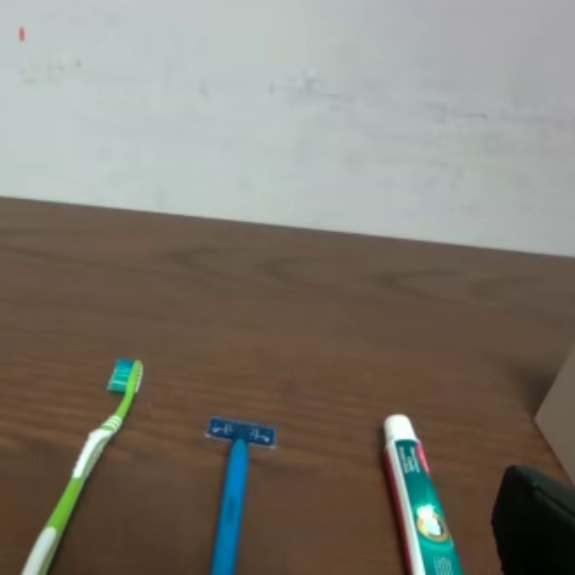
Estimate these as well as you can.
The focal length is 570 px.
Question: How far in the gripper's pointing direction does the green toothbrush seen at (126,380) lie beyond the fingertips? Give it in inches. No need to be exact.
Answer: 9

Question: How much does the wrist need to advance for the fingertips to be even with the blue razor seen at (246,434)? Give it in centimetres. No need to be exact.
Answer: 19

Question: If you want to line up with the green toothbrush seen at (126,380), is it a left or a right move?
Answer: left

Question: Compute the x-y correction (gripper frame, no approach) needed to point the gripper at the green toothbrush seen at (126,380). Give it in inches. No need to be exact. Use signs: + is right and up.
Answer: [-2, -5]

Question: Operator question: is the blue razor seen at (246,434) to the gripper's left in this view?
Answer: No.

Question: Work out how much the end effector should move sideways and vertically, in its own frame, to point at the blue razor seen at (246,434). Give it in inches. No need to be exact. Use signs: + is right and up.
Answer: [1, -6]

